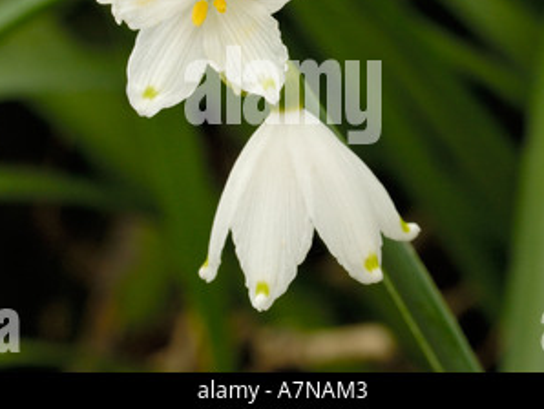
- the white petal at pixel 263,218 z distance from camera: 15.3 centimeters
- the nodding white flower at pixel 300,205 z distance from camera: 15.5 centimeters
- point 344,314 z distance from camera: 29.0 centimeters
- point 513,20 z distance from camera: 27.0 centimeters
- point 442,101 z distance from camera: 25.2 centimeters
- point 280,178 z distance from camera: 15.4 centimeters
